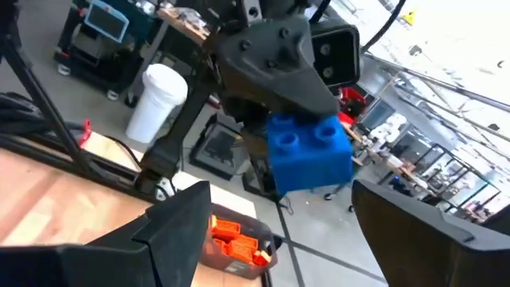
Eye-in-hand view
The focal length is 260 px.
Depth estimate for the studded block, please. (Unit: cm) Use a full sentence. The range from the camera to the studded block is 10.5 centimetres.
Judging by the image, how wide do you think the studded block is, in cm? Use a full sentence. Measured across, the studded block comes to 3.4 centimetres.
